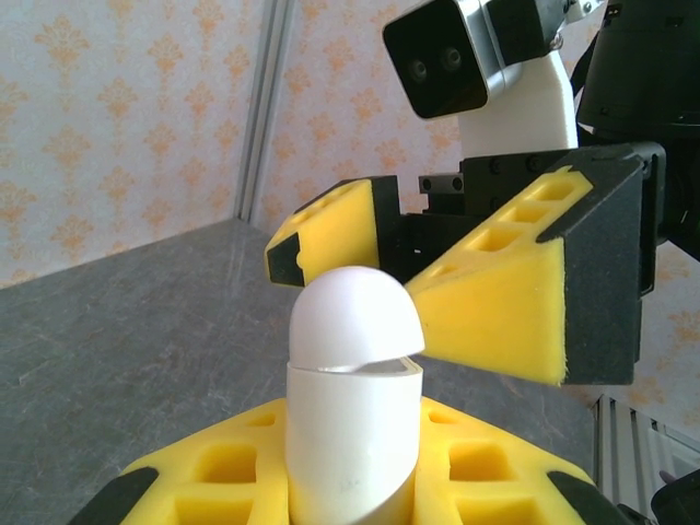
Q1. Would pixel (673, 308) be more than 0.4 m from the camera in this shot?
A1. yes

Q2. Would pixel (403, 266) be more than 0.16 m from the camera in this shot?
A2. yes

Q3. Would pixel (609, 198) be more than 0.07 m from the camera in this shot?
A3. yes

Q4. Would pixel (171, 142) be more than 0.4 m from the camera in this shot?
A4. yes

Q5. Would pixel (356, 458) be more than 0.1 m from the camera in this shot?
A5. no

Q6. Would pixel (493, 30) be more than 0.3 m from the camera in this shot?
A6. no

